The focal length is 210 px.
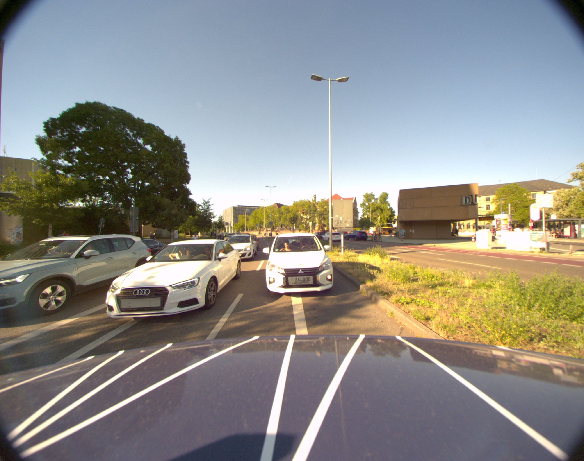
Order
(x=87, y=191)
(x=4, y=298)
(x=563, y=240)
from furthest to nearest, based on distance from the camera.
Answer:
(x=563, y=240), (x=87, y=191), (x=4, y=298)

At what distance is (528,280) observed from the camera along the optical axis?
22.0 ft

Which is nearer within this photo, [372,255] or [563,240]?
[372,255]

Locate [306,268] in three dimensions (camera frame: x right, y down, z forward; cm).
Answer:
(30, 82, 467)

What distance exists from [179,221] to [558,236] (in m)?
52.2

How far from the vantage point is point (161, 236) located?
43143mm

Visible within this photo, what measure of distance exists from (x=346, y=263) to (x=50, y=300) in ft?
30.2

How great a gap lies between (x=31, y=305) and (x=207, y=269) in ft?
10.3

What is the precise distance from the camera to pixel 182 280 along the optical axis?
3834 mm

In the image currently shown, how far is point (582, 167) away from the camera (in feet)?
182

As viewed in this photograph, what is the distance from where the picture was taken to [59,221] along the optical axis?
9815 mm

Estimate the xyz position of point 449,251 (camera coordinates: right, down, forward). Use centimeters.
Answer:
(1128, 136, 1482)

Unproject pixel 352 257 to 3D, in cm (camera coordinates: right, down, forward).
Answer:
(336, 140, 1159)

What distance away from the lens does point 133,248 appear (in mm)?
6789

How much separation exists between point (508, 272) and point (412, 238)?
27460mm

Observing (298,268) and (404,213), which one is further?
(404,213)

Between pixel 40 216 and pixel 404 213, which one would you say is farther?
pixel 404 213

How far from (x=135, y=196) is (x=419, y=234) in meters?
42.7

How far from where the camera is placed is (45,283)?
13.5 feet

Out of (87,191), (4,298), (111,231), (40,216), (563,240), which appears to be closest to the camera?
(4,298)

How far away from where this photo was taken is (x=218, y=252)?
5639 millimetres

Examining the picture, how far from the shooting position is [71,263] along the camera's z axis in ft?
15.5

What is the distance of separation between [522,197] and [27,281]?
12203 cm
